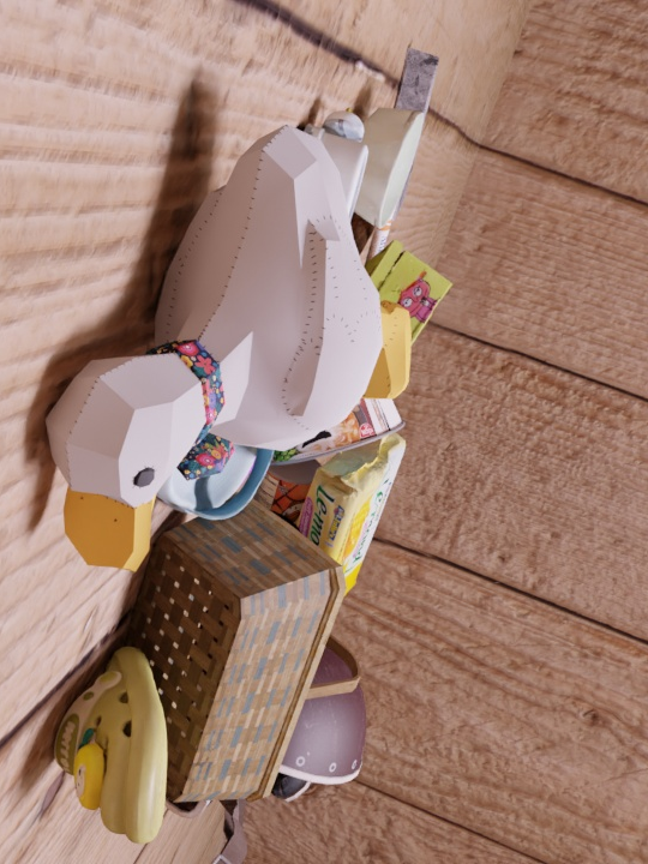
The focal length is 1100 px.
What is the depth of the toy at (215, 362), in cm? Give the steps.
Edge pixels: (367, 151), (75, 548)
True size: about 28.5 cm
Apparent size = sqrt((367 - 75)^2 + (548 - 151)^2) = 493 px
Distance = focal length * true size / apparent size = 1100 * 28.5 / 493 = 63.6 cm
